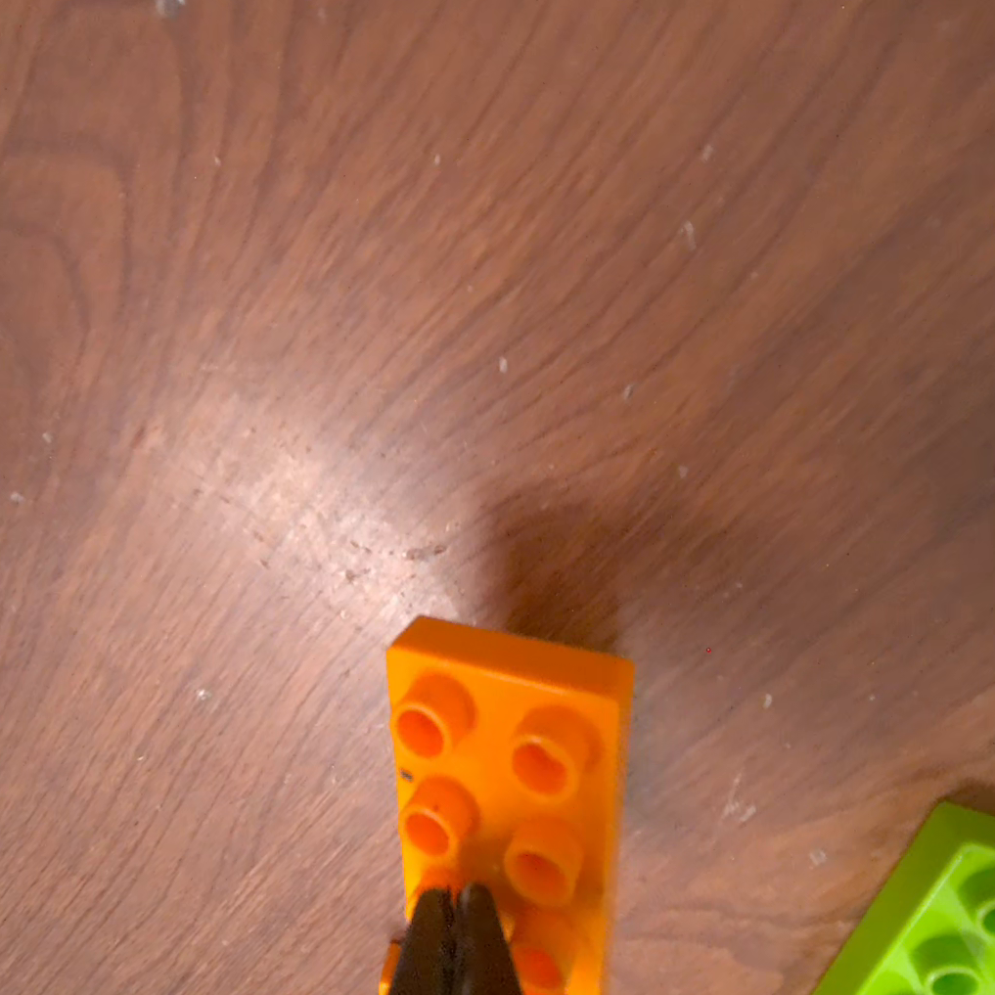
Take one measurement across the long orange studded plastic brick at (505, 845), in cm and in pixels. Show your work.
Physical size ~ 3.1 cm
Opposite edges: (399, 836), (613, 856)
Size in pixels = sqrt((613 - 399)**2 + (856 - 836)**2) = 215 px
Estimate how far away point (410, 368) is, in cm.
10.3
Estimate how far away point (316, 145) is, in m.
0.095
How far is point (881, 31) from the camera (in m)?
0.079
